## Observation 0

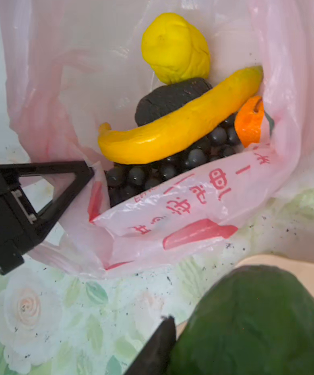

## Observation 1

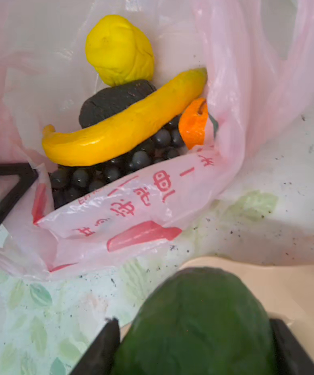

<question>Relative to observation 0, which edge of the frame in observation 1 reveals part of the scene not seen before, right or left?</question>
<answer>Right.</answer>
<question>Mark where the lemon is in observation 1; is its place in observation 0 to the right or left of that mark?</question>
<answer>Right.</answer>
